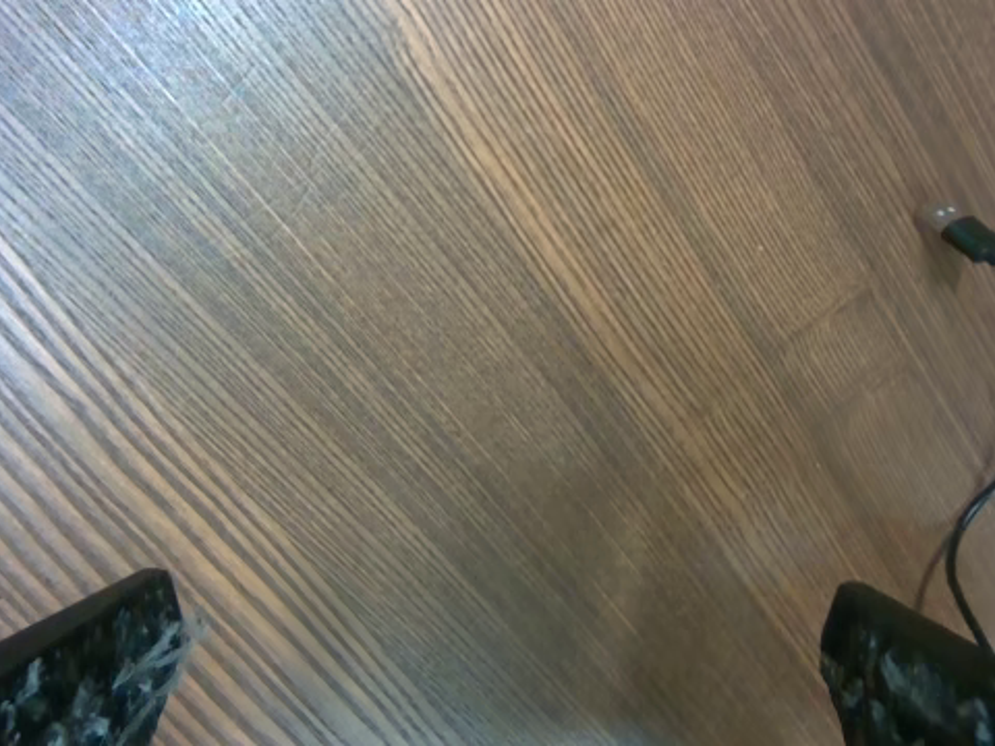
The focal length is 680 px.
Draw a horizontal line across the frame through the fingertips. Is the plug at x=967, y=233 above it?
Yes
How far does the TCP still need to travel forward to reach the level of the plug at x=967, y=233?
18.2 centimeters
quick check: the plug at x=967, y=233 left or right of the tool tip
Right
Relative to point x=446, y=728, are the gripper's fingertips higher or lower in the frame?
Higher
